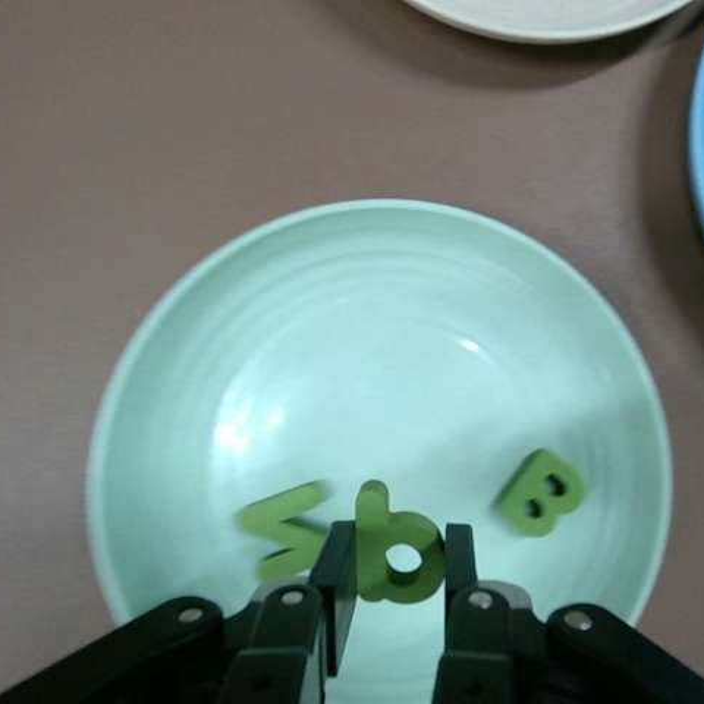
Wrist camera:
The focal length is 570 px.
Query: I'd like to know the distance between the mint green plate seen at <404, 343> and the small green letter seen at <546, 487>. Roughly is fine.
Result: 0.08 m
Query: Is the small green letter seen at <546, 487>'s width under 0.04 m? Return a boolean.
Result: true
